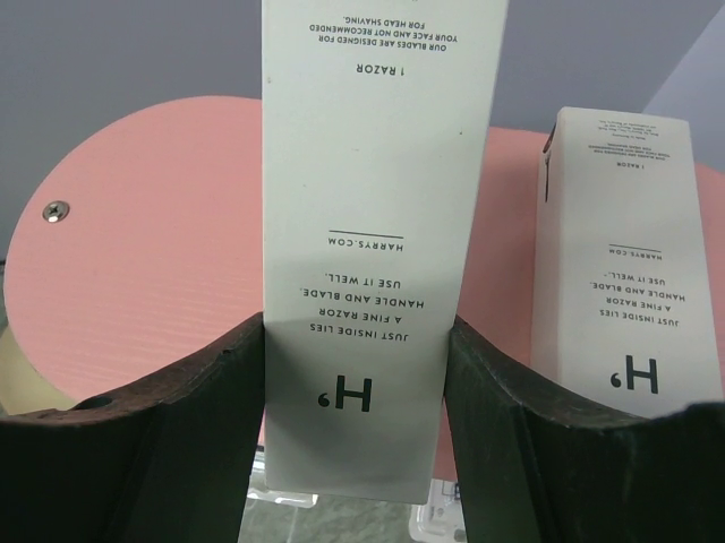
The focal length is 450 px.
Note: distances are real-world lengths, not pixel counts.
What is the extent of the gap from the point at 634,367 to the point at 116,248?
0.233m

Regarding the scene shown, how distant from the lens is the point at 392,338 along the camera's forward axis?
0.418 feet

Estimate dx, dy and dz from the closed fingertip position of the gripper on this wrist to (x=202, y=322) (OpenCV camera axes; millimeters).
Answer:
(-71, 6, 53)

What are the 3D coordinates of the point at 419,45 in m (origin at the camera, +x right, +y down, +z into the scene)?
(0.011, -0.052, 0.102)

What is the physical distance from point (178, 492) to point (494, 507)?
5.6 centimetres

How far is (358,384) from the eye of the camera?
0.132m

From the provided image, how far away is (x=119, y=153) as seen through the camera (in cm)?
24.3

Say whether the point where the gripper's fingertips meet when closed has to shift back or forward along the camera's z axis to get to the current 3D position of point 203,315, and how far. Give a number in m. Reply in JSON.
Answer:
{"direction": "forward", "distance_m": 0.054}

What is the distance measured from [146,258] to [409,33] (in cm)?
17.1

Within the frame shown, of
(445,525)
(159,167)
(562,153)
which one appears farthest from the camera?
(445,525)

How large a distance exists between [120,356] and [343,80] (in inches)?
6.39

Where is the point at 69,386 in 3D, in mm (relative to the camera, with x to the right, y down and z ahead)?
(-132, 51, 193)

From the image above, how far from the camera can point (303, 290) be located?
0.125 metres

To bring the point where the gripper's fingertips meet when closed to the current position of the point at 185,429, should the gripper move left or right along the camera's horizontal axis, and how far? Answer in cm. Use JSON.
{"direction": "left", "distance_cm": 2.7}

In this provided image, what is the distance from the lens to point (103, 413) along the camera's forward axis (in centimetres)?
6.6

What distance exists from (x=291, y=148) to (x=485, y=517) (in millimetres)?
94

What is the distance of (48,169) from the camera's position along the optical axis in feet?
1.540

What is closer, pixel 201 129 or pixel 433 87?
pixel 433 87

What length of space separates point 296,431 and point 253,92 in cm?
36.0

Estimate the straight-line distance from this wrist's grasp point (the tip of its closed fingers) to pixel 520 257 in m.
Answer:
0.101

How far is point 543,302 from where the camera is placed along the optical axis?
0.616 feet

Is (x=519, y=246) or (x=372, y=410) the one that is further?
(x=519, y=246)

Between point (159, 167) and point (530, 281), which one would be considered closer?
point (530, 281)

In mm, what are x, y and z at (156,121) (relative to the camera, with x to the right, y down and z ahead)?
(-122, -84, 251)

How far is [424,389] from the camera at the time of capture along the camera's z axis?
132 millimetres

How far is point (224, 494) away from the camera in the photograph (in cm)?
9.9

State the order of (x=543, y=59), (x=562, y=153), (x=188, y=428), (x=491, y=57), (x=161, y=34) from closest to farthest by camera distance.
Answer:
(x=188, y=428) → (x=491, y=57) → (x=562, y=153) → (x=161, y=34) → (x=543, y=59)
